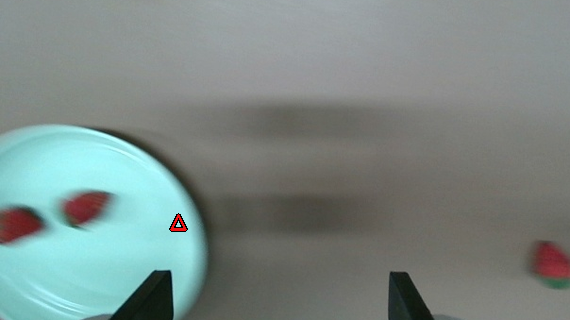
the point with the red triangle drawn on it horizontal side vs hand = left
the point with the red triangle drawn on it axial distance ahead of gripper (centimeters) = 14
